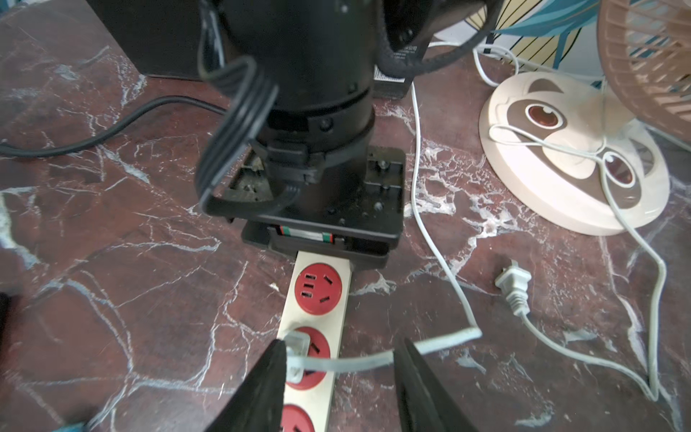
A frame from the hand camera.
If your eyes travel up the frame, which of the power strip near (x=306, y=402) or the beige fan near (x=627, y=41) is the final one they meet?
(A) the power strip
(B) the beige fan
-> B
To move the view from the beige fan near (x=627, y=41) over to the power strip near (x=306, y=402), should the frame pan left or right?
(A) right
(B) left
-> B
Passing an item from the spot of the beige fan near (x=627, y=41) to the spot of the power strip near (x=306, y=402), which image direction does it move: left or right?
(A) left
(B) right
-> A
Going from the bottom of the image toward the top, which do you get to later: the beige fan near (x=627, y=41) or the white plug near (x=512, y=281)?
(A) the white plug
(B) the beige fan
-> B
